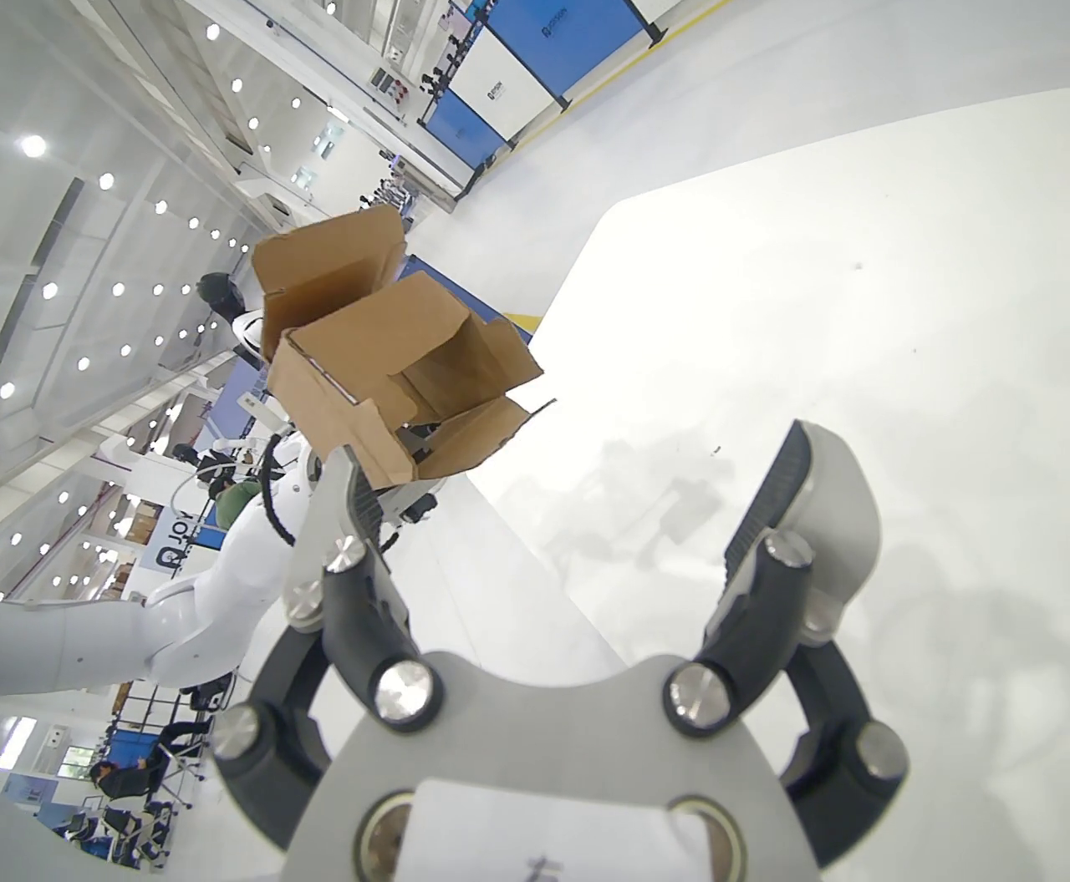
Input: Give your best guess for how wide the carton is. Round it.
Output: The carton: about 0.13 m.
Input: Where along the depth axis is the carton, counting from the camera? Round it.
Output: The depth is 0.17 m.
